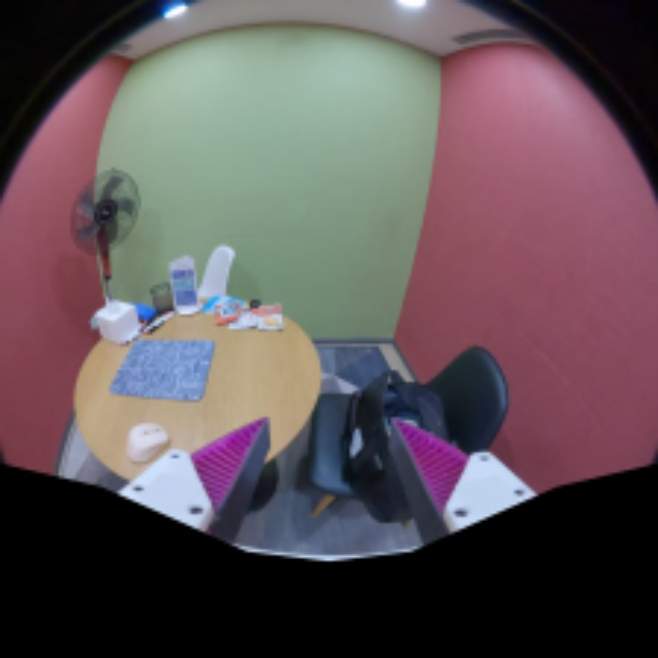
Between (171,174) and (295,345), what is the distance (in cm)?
137.1

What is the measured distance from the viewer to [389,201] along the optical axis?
1.519 metres

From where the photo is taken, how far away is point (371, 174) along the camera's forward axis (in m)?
1.405

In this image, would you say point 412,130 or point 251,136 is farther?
point 412,130

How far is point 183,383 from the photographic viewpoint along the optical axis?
0.574m

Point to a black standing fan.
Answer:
[110,210]

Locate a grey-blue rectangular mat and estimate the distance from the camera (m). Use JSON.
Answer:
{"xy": [165, 371], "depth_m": 0.593}

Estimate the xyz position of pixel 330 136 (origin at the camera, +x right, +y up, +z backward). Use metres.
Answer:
(0.006, 1.153, -1.229)

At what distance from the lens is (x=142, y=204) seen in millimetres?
1178

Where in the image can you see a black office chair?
(447, 400)

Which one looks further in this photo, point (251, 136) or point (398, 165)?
point (398, 165)

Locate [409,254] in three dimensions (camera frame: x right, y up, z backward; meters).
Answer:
(0.583, 0.538, -1.756)

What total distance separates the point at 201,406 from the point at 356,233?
143.8cm

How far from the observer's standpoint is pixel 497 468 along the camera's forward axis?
0.253 feet

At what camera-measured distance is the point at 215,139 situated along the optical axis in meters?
1.096

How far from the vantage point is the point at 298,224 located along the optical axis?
1.518 m

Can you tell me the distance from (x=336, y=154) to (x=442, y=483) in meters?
1.655

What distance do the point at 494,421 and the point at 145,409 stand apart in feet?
3.028

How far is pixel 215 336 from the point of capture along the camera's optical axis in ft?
2.523
